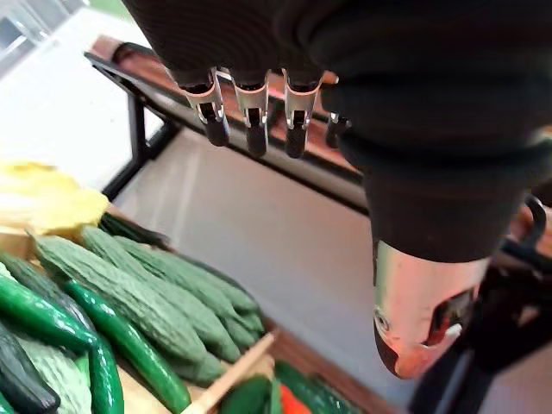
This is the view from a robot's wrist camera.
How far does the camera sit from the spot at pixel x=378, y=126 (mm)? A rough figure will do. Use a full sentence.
Judging by eye, the spot at pixel x=378, y=126 is 56 mm from the camera.
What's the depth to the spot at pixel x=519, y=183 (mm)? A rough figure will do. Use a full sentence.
The distance from the camera to the spot at pixel x=519, y=183 is 52 mm.
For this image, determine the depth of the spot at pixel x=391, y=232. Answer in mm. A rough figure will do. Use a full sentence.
The spot at pixel x=391, y=232 has a depth from the camera of 73 mm.
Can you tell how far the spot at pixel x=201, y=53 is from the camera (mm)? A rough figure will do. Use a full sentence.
The spot at pixel x=201, y=53 has a depth from the camera of 78 mm.
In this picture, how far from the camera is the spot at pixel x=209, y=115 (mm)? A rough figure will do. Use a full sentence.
The spot at pixel x=209, y=115 appears at a camera distance of 152 mm.
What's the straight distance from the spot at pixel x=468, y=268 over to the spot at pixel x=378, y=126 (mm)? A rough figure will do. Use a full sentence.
The real-world distance between the spot at pixel x=468, y=268 and the spot at pixel x=378, y=126 is approximately 49 mm.
